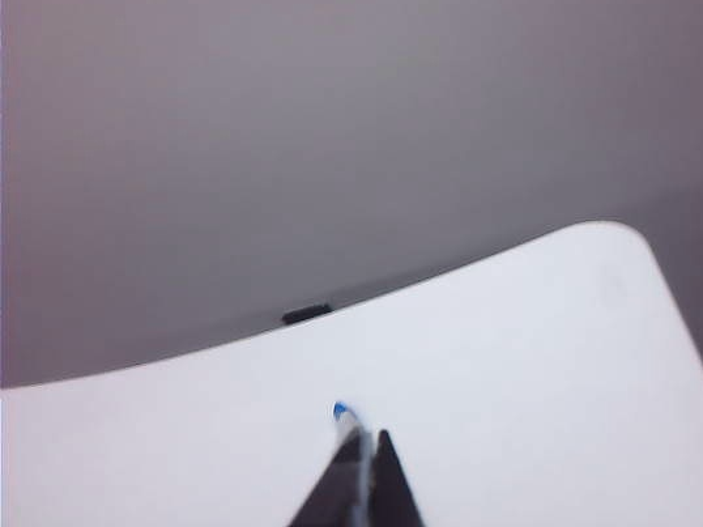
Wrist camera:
**Which way must you shift to be aligned with the pen at pixel 343,413: left or right?
[A] right [B] left**
[B] left

**how far forward must the claw go to be level with the pen at pixel 343,413
[A] 23 millimeters [B] 49 millimeters [C] 107 millimeters [D] 234 millimeters**
[D] 234 millimeters

